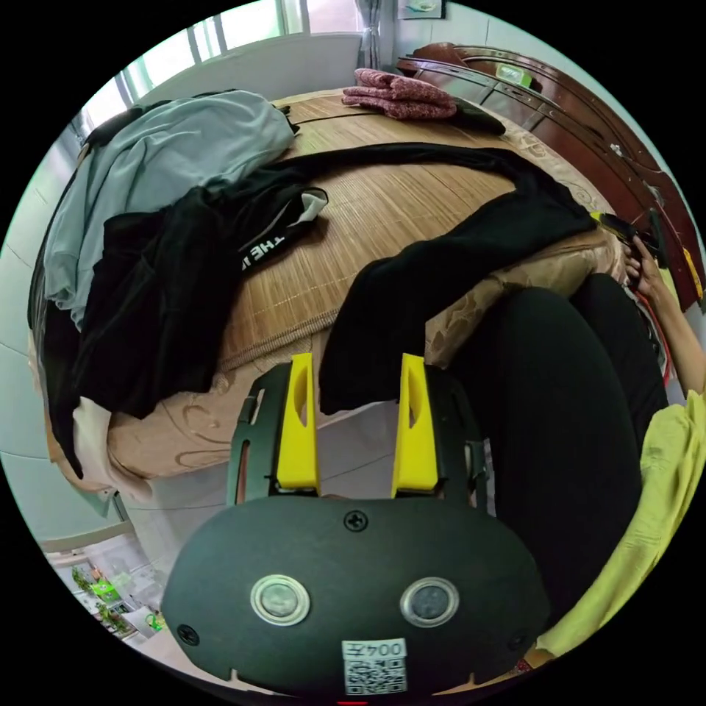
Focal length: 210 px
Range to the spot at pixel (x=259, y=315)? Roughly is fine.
21 cm
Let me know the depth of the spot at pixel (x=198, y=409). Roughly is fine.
20 cm
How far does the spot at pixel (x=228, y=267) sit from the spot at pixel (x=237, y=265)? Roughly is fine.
2 cm
